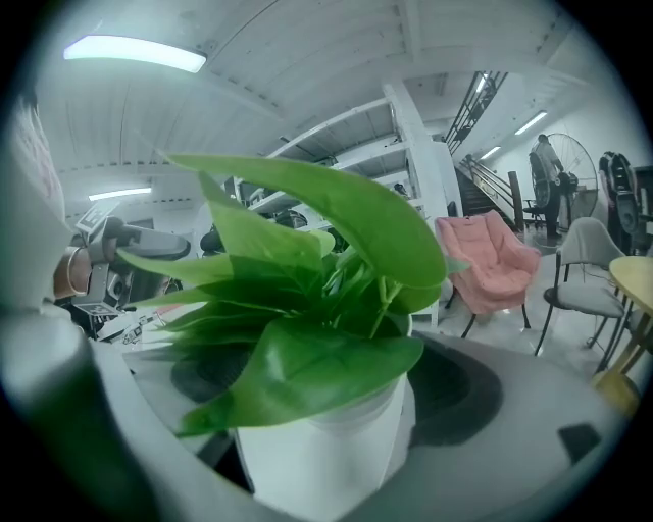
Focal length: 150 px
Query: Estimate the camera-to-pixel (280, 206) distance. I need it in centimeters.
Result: About 196 cm
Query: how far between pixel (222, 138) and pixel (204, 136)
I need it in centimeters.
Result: About 31 cm
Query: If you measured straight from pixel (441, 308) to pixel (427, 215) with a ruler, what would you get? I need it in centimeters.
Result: About 93 cm
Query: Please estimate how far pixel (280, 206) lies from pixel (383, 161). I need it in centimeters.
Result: About 137 cm
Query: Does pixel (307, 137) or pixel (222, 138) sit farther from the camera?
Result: Pixel (222, 138)
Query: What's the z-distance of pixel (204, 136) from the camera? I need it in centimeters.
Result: About 166 cm
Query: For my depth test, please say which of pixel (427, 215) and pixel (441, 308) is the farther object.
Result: Pixel (441, 308)
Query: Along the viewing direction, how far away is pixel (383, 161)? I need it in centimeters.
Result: About 111 cm
